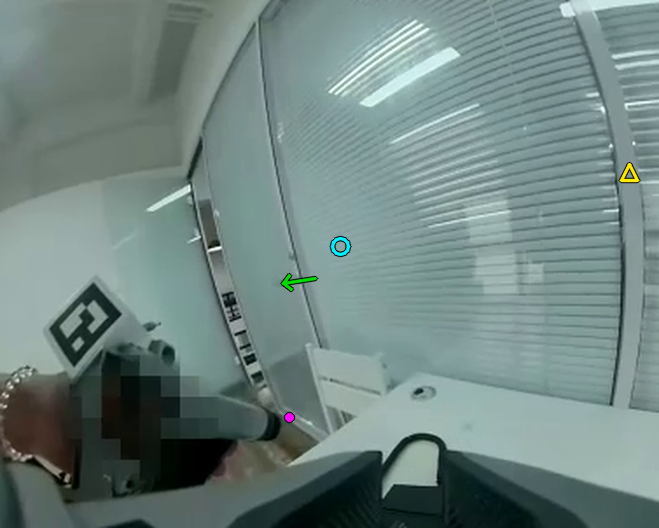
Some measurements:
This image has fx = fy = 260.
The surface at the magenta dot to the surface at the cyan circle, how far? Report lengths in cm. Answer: The real-world distance between the surface at the magenta dot and the surface at the cyan circle is approximately 158.9 centimeters.
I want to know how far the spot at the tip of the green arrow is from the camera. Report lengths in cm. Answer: Along the camera's viewing axis, the spot at the tip of the green arrow is 129.7 centimeters out.
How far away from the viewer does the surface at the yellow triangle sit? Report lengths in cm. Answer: The camera sees the surface at the yellow triangle at a depth of 23.7 centimeters.
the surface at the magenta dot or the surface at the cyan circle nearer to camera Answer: Of the surface at the magenta dot and the surface at the cyan circle, the shallower in depth is the surface at the cyan circle.
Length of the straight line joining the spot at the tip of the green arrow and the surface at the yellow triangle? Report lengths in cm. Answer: The distance of the spot at the tip of the green arrow from the surface at the yellow triangle is about 126.6 centimeters.
